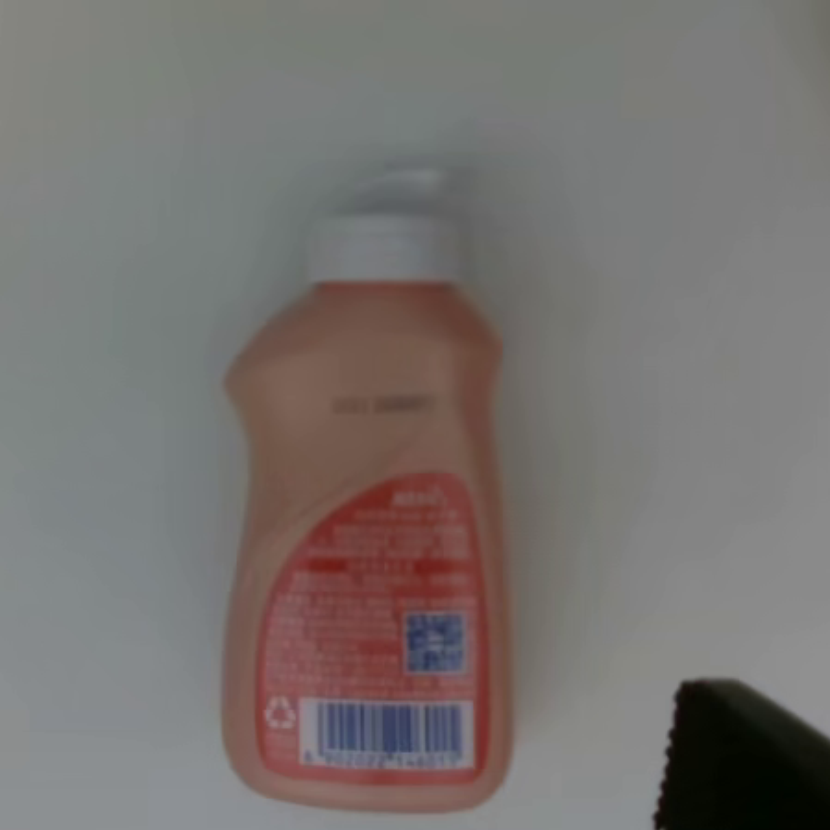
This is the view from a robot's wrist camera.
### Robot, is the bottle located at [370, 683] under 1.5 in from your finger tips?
no

